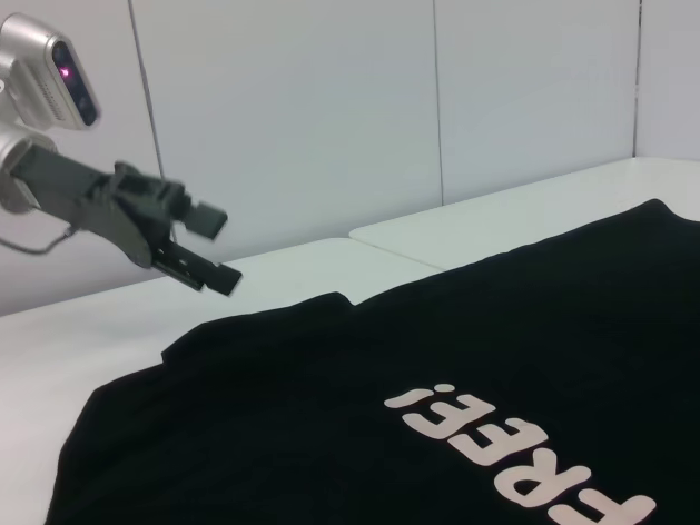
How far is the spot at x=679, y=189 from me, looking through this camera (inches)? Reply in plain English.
The estimated depth of the spot at x=679, y=189 from the camera is 36.1 inches.
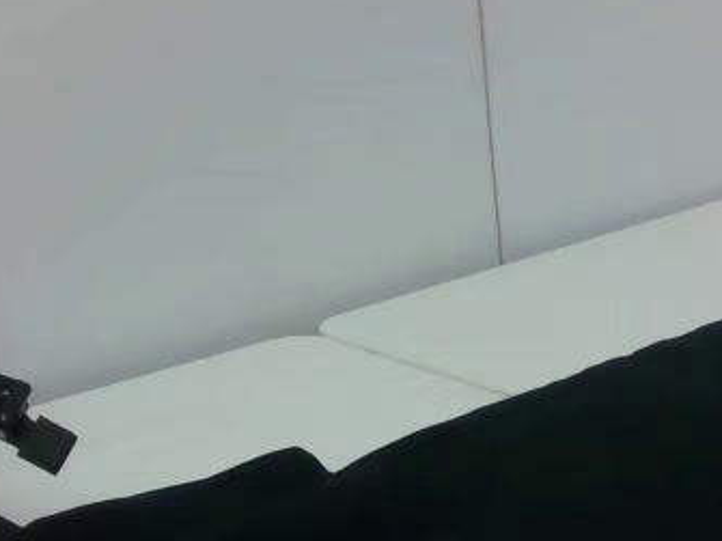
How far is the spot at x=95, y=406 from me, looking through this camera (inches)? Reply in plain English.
The estimated depth of the spot at x=95, y=406 from the camera is 30.0 inches.
